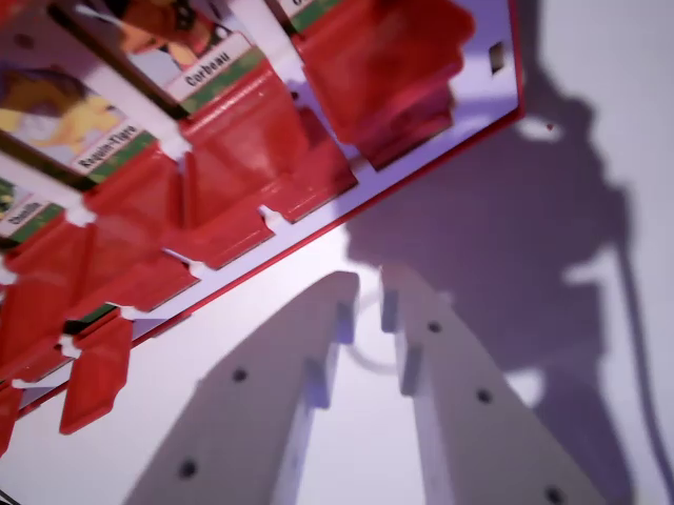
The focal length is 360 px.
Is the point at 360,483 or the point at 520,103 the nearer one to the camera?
the point at 520,103

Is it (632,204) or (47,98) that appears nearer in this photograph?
(47,98)

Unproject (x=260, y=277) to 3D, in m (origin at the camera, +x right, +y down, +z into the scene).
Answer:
(-0.030, 0.015, 0.141)

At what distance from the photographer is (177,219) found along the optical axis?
0.074 m

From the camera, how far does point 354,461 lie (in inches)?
6.22

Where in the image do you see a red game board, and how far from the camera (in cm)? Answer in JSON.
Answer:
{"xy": [419, 170], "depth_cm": 11.7}

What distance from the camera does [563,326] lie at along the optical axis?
13.3cm

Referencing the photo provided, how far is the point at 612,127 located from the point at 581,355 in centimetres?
8.1

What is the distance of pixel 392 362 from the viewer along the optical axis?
0.476 feet

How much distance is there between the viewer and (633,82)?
4.40 inches

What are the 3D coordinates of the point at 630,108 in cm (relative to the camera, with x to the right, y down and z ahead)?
(9.1, -4.1, 11.4)

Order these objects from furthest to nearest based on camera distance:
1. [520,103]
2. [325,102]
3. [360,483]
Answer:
[360,483] > [520,103] > [325,102]

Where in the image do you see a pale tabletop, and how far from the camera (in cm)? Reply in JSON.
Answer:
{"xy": [590, 442], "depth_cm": 14.3}

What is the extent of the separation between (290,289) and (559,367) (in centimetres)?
10.6

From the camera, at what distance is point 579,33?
110 millimetres

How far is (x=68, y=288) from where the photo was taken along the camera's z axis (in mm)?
79

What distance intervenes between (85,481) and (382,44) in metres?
0.234

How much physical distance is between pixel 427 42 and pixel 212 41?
4.5cm

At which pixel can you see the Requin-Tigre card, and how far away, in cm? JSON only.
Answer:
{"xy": [79, 132], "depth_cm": 8.2}

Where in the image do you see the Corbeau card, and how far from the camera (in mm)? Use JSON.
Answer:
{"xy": [200, 58], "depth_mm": 79}

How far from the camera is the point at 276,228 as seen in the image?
11.6 cm
